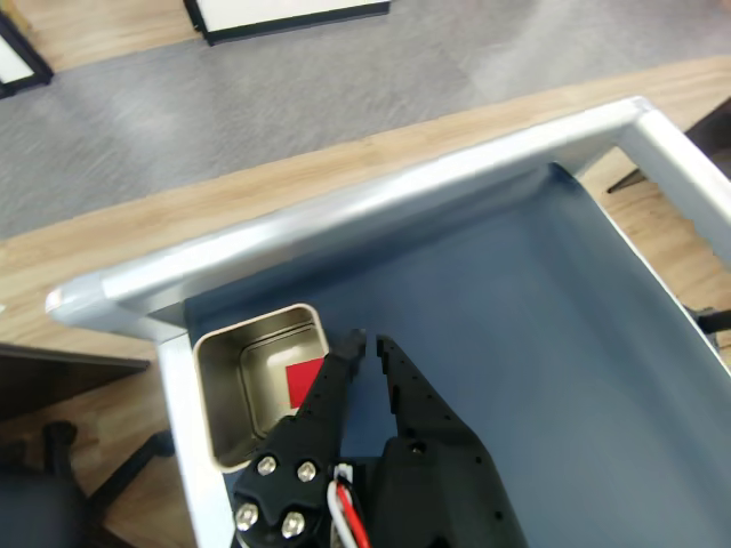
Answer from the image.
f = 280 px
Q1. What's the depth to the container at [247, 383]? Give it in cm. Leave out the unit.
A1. 23.4

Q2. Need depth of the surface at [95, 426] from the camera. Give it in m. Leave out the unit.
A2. 0.955

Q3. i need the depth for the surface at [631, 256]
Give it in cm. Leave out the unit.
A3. 29.7

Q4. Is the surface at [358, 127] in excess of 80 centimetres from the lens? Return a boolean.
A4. true

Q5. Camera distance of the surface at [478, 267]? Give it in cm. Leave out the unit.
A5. 29.3

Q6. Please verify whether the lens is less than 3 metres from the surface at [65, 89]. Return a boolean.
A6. true

